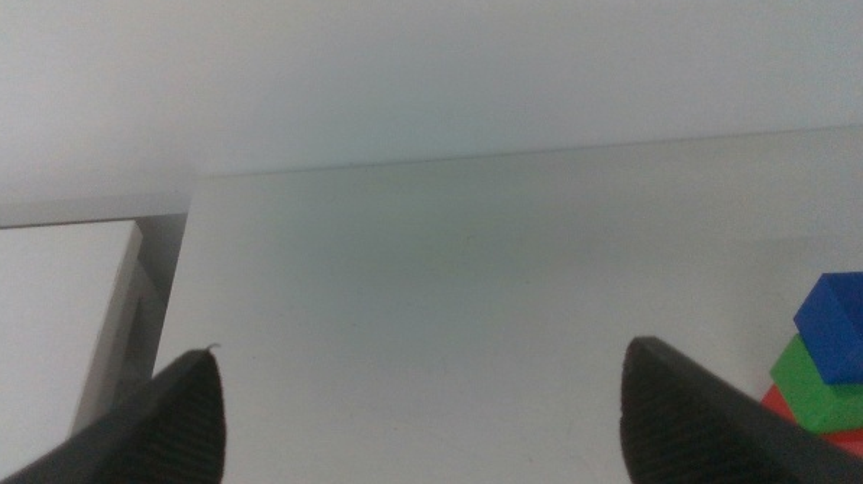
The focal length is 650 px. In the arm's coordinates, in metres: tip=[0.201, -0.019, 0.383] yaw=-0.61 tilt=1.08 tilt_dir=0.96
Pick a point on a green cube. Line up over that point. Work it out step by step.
Green cube: pixel (826, 405)
Where the gripper would land: below the picture
Offset right in the picture ~ 0.263 m
Offset up in the picture ~ 0.129 m
Picture right, in the arm's axes = (cos(yaw), sin(yaw)) = (cos(-0.61), sin(-0.61)) = (0.820, -0.573)
Picture up, in the arm's axes = (-sin(yaw), cos(yaw)) = (0.573, 0.820)
Move = offset right * picture right + offset up * picture up = 0.263 * (0.820, -0.573) + 0.129 * (0.573, 0.820) = (0.290, -0.045) m
Target = tip + move = (0.201, -0.019) + (0.290, -0.045) = (0.491, -0.064) m
Length of the move = sqrt(0.290**2 + (-0.045)**2) = 0.293 m
Lined up before moving (within 0.02 m)? 0.293 >= 0.02, so no
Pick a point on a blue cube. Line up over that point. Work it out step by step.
Blue cube: pixel (829, 317)
Where the gripper would land: below the picture
Offset right in the picture ~ 0.260 m
Offset up in the picture ~ 0.166 m
Picture right, in the arm's axes = (cos(yaw), sin(yaw)) = (cos(-0.61), sin(-0.61)) = (0.820, -0.573)
Picture up, in the arm's axes = (-sin(yaw), cos(yaw)) = (0.573, 0.820)
Move = offset right * picture right + offset up * picture up = 0.260 * (0.820, -0.573) + 0.166 * (0.573, 0.820) = (0.308, -0.013) m
Target = tip + move = (0.201, -0.019) + (0.308, -0.013) = (0.509, -0.032) m
Length of the move = sqrt(0.308**2 + (-0.013)**2) = 0.308 m
Lined up before moving (within 0.02 m)? 0.308 >= 0.02, so no
